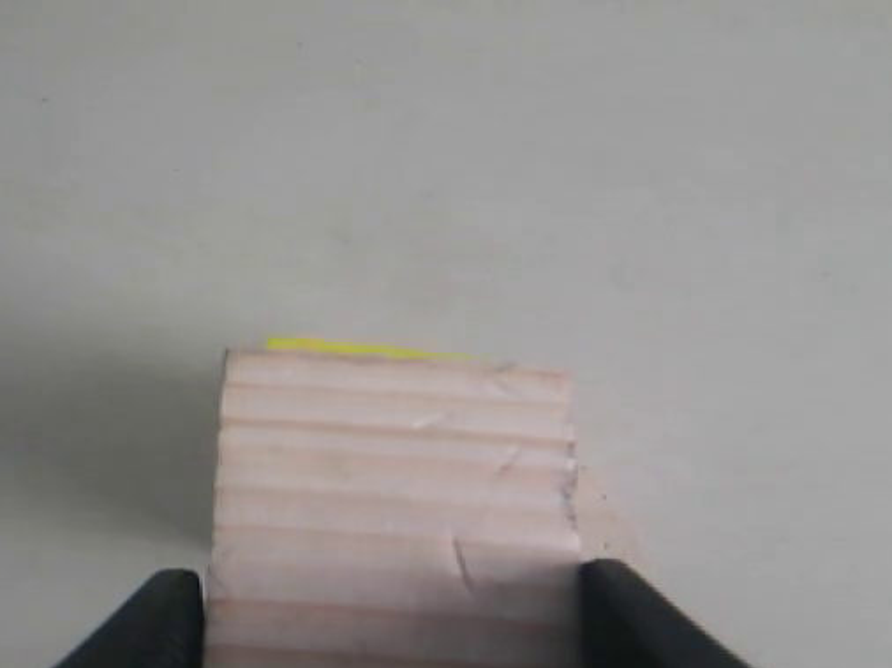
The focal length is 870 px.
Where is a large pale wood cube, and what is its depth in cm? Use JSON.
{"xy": [399, 545], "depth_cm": 10.8}
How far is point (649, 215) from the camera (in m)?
0.37
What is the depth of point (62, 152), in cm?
40.0
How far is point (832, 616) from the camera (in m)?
0.33
